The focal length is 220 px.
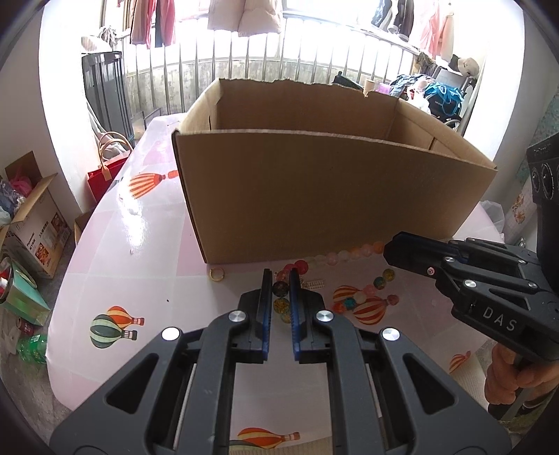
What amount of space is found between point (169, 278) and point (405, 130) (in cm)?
38.3

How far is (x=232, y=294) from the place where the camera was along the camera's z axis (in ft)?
0.516

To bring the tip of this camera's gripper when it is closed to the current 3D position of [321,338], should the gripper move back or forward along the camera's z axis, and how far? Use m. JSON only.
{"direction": "back", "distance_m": 0.057}

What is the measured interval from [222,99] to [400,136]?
0.290 m

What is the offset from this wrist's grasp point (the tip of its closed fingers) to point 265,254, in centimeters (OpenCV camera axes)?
(-1.2, -1.0, 3.9)

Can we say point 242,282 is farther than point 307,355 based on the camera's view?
Yes

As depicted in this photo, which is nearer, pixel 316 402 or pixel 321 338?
pixel 321 338

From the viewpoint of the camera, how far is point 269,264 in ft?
0.582

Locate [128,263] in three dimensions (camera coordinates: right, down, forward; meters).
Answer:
(-0.142, 0.037, 0.161)

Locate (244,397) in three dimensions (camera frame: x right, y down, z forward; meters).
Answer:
(-0.024, 0.113, 0.104)

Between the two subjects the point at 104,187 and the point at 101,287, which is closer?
the point at 101,287

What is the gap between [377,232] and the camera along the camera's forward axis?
172 millimetres

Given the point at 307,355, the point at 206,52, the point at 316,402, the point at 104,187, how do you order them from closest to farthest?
the point at 307,355, the point at 316,402, the point at 104,187, the point at 206,52

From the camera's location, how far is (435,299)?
0.529ft

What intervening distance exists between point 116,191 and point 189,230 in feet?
0.488

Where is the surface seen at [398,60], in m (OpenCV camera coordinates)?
(1.166, -1.613, 1.430)

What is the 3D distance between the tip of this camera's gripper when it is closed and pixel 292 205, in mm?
47

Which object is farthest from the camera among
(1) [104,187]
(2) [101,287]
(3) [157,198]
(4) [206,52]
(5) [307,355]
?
(4) [206,52]

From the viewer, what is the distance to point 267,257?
173 mm

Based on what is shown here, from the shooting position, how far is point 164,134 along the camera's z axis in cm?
34.6

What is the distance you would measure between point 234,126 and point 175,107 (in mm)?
1864

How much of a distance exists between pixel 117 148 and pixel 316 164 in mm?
1187

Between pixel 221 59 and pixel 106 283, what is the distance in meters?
1.930

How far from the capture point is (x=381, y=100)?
0.934 feet

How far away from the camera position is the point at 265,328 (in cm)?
7.7

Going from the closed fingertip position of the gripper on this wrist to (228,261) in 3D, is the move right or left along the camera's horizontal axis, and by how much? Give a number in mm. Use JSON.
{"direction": "left", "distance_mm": 42}

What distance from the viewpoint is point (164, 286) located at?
0.501 ft
